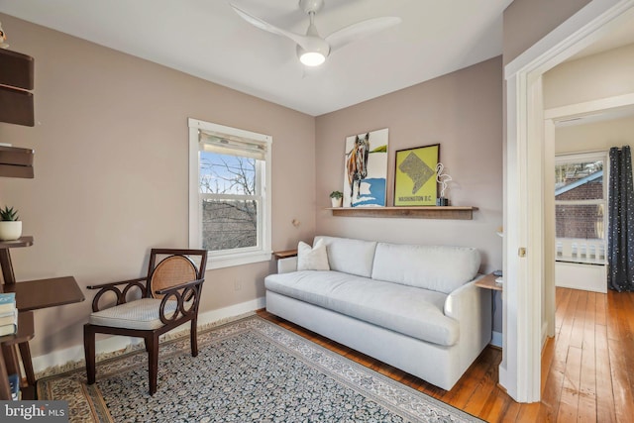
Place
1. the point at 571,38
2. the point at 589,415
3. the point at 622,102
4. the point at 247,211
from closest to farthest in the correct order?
1. the point at 571,38
2. the point at 589,415
3. the point at 622,102
4. the point at 247,211

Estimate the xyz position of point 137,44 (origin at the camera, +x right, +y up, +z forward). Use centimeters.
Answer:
(-151, 141, 239)

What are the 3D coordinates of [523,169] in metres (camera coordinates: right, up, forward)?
(1.32, 0.27, 1.81)

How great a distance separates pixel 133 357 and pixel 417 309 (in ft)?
7.81

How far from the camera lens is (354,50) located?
2441 mm

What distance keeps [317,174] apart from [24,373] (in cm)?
346

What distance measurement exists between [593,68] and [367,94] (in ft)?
6.61

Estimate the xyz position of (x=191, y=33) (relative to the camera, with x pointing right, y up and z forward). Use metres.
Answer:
(-0.98, 1.39, 2.23)

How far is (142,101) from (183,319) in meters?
1.98

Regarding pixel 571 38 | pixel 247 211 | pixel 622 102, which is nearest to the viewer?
pixel 571 38

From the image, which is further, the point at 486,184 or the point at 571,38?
the point at 486,184

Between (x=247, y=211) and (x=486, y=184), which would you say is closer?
(x=486, y=184)

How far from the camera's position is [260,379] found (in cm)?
209

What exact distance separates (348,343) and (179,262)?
1.70 meters

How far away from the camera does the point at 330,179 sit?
403cm

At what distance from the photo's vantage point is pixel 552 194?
2.76m

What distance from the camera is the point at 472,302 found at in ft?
7.15

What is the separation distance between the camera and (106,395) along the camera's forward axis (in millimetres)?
1905

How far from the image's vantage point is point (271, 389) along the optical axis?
6.49 feet

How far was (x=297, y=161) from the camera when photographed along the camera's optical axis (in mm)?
3980

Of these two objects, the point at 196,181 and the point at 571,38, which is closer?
the point at 571,38

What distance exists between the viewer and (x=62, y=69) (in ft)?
7.31

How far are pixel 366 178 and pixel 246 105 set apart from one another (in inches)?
67.2
